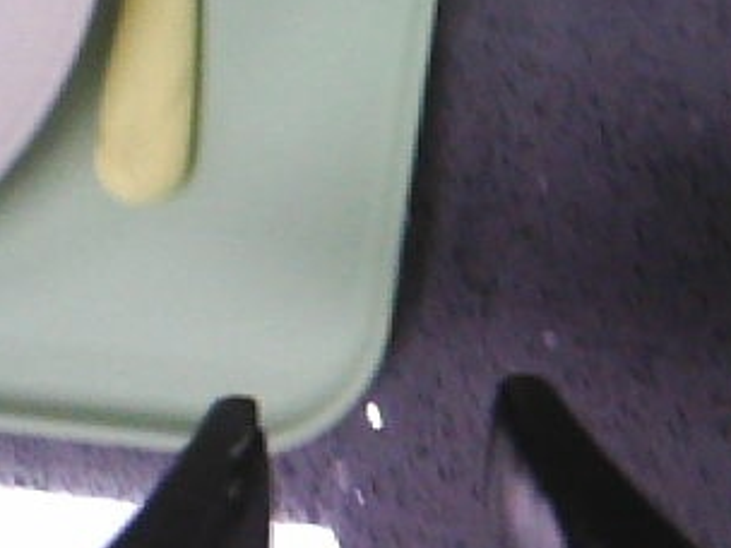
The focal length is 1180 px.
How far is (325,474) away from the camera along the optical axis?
0.936 feet

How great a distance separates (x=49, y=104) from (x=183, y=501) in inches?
7.01

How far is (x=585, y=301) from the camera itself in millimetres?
284

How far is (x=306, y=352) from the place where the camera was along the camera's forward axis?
0.280m

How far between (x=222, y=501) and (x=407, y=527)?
0.198m

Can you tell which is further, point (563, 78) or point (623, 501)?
point (563, 78)

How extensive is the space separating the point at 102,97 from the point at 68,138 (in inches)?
0.51

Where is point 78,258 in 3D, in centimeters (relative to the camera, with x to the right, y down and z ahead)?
(-6.8, -0.4, 28.3)

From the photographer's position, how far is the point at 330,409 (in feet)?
0.891

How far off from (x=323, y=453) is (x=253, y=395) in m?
0.022

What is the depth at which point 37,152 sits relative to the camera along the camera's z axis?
0.284 meters

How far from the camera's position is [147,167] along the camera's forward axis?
280 mm

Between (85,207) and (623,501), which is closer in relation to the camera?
(623,501)

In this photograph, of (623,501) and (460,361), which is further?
(460,361)

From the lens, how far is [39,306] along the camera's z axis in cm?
28.3

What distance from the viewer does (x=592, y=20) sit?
0.284 meters

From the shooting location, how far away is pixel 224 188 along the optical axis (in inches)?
11.14

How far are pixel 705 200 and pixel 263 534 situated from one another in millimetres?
205

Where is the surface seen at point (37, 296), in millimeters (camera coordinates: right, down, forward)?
(-78, 5, 284)

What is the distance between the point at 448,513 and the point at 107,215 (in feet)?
0.351

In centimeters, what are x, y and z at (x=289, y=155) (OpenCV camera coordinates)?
(-1.8, -2.9, 28.2)
